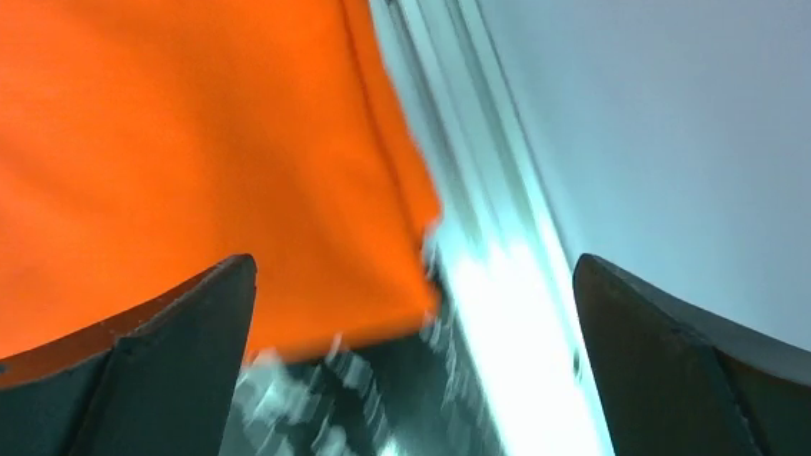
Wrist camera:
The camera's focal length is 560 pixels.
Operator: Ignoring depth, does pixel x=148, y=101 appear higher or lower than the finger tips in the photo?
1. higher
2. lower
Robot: 1
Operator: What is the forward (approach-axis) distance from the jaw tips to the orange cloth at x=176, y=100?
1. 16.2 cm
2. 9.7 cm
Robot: 2
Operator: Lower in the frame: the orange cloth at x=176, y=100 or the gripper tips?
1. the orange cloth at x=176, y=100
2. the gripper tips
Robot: 2
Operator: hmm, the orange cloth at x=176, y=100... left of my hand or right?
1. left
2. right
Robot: 1
